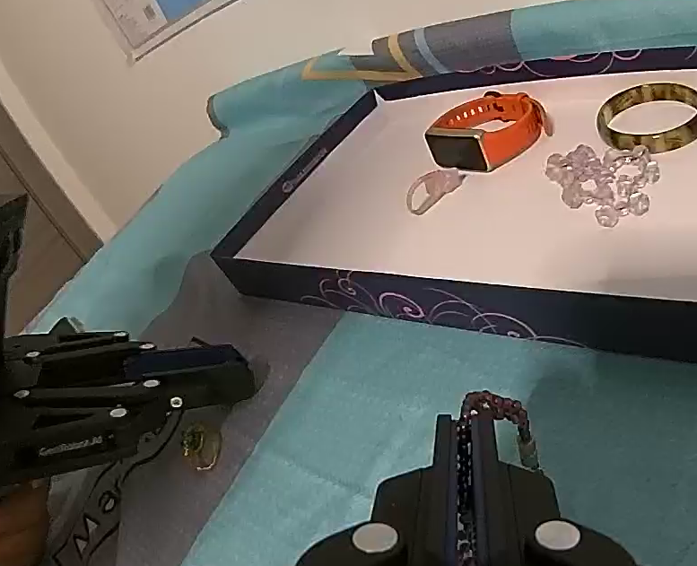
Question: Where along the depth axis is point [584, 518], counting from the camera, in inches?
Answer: The depth is 5.5 inches.

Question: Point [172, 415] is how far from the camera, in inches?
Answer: That's 11.1 inches.

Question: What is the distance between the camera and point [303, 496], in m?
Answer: I'd estimate 0.202 meters.

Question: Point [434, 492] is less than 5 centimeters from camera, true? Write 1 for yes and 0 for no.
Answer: 0

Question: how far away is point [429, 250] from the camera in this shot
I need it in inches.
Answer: 10.5 inches or so.

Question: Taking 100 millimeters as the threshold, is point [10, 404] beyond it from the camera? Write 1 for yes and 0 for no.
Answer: 1

